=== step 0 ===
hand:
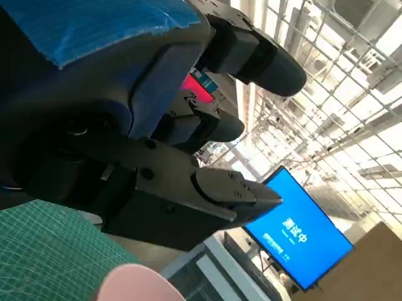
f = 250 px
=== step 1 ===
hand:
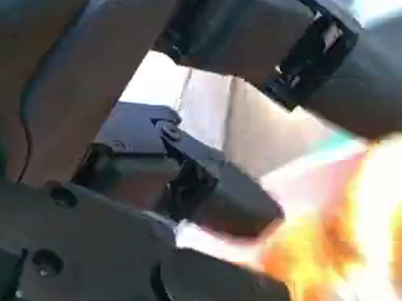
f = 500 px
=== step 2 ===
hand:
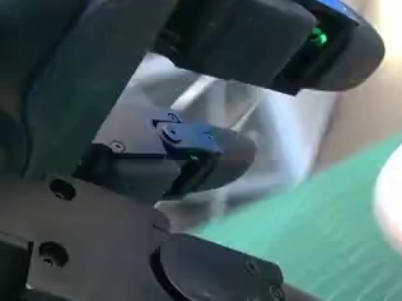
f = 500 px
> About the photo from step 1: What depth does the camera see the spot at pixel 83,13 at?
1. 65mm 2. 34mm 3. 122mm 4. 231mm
1.
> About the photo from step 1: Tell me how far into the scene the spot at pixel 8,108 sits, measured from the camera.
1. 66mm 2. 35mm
1.
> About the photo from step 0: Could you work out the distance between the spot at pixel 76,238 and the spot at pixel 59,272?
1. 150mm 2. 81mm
2.
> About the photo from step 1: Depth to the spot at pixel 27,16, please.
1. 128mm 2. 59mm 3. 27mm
2.
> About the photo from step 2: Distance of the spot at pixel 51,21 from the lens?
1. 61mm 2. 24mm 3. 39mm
1.
